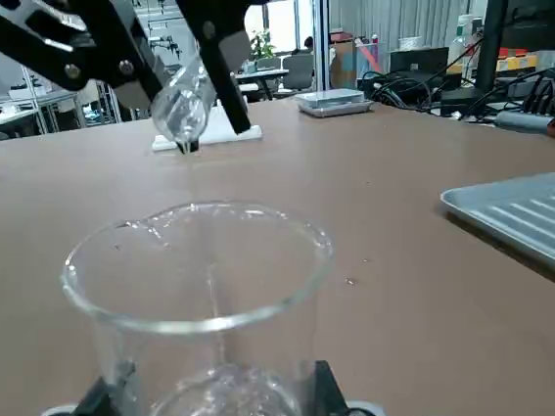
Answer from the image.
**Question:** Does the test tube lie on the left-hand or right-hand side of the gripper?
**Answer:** I'd say left.

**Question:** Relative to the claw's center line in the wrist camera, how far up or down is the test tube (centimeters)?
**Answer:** 11.5 centimetres up in the wrist view.

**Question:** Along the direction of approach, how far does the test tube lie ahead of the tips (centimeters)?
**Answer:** Estimated 5.0 centimetres.

